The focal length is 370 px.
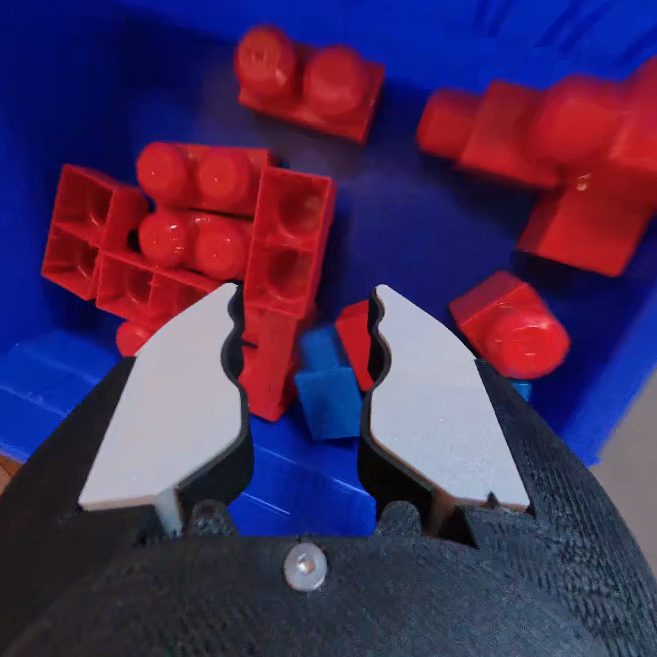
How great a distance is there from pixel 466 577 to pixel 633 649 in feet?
0.069

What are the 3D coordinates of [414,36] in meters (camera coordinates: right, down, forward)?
(0.031, -0.109, 0.135)

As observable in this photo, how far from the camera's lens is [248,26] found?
163mm

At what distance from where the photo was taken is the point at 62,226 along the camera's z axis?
181mm

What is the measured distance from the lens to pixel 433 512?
0.067 m

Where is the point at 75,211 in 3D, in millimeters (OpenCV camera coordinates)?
(-136, -63, 187)

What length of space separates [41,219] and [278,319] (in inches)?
5.42

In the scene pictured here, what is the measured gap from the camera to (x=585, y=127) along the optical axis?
0.119m

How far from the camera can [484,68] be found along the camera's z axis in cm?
14.1

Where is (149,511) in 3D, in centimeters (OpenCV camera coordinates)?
(-3.0, 3.0, 6.0)

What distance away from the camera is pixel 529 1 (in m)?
0.106

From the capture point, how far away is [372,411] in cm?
7.9

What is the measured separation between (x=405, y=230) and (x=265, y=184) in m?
0.076

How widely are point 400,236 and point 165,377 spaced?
14.4 cm

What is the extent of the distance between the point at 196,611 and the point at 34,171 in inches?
8.40

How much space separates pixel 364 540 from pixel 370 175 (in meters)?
0.172

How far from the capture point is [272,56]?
5.66 inches

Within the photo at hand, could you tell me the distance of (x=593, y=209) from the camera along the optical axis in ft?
0.483
